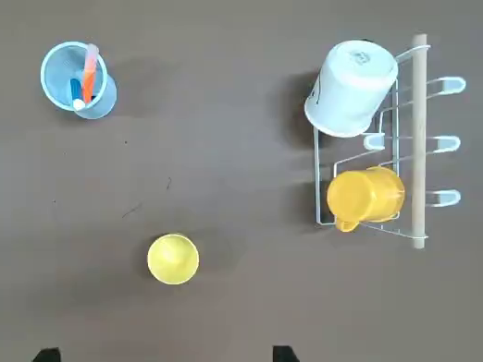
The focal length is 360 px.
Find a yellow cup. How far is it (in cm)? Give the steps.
Pixel: (172, 259)
Edges: (147, 259), (199, 259)
Size in pixels = 199 − 147 = 52 px
Real size ≈ 8.4 cm
Depth = focal length × real size / size in pixels = 360 × 8.4 / 52 = 58.2 cm
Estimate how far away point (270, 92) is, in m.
0.572
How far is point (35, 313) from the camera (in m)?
0.629
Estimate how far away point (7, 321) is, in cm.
63.1
